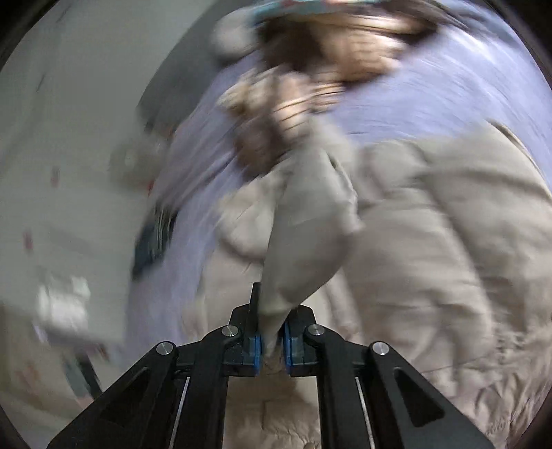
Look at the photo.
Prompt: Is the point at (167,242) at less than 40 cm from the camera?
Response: no

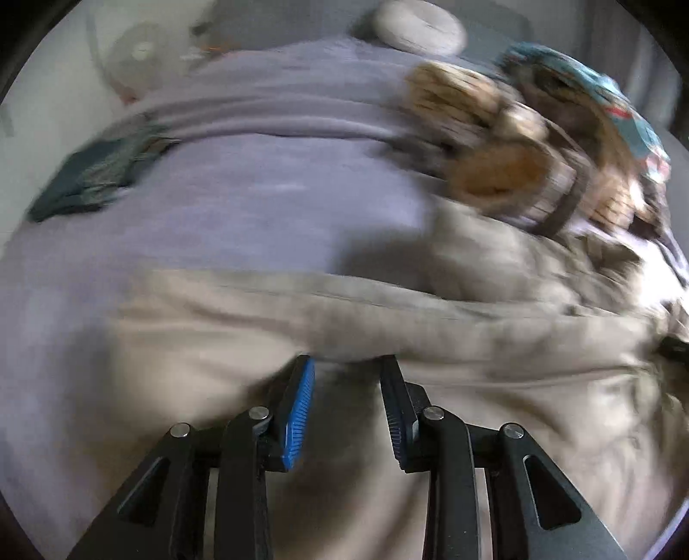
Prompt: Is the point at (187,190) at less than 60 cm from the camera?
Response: yes

